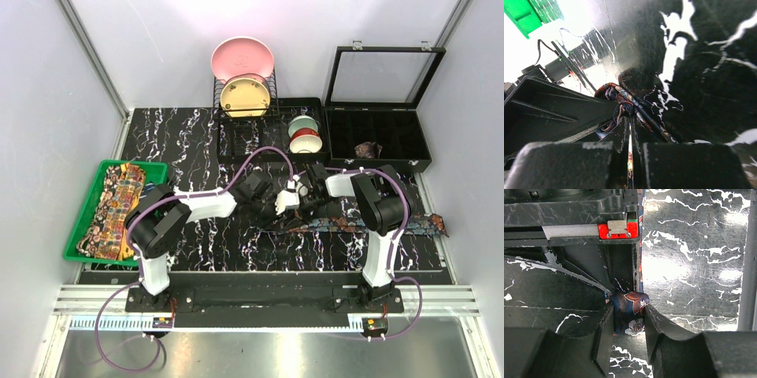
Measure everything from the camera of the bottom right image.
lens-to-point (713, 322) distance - 18.3 centimetres
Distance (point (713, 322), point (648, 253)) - 11.3 centimetres
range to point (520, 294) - 15.0 centimetres
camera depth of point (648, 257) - 16.7 centimetres
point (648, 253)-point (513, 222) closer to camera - point (513, 222)
